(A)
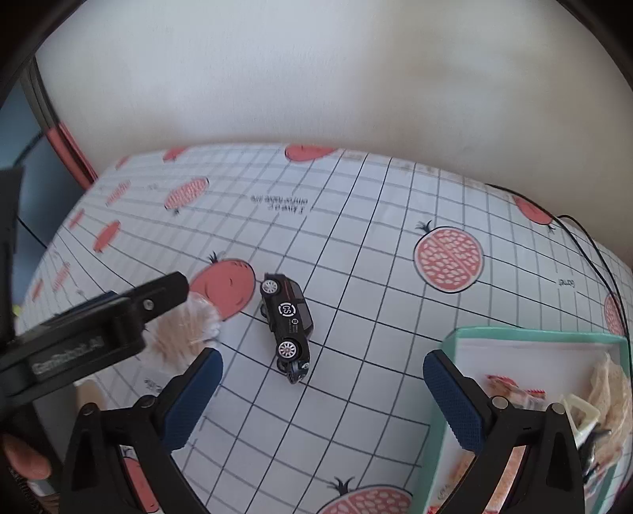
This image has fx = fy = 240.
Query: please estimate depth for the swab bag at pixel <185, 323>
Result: about 15.3 centimeters
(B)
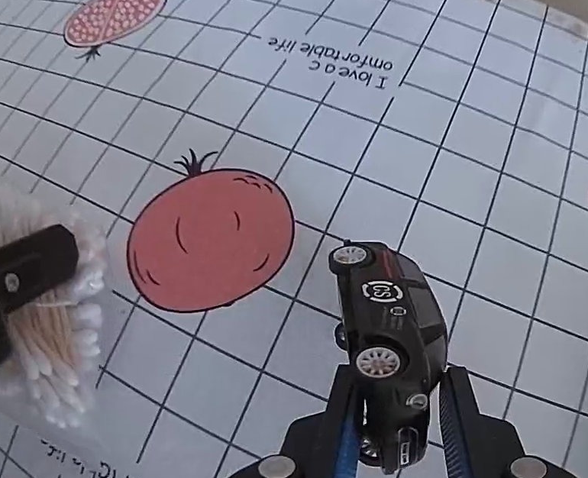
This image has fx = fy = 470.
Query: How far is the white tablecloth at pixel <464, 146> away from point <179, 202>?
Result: about 12.8 centimeters
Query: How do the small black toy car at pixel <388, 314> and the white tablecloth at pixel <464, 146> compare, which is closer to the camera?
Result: the small black toy car
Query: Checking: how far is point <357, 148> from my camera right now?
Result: about 20.1 centimeters
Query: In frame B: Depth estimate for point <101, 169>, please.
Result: about 21.2 centimeters
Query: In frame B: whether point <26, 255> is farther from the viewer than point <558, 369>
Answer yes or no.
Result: no
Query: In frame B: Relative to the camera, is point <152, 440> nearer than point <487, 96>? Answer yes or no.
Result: yes
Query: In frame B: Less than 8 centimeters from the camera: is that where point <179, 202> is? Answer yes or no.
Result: no
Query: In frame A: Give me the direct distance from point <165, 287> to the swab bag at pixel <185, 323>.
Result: about 5.3 centimeters
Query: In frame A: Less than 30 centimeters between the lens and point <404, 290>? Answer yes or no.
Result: yes
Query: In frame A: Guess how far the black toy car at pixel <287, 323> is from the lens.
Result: about 14.3 centimeters
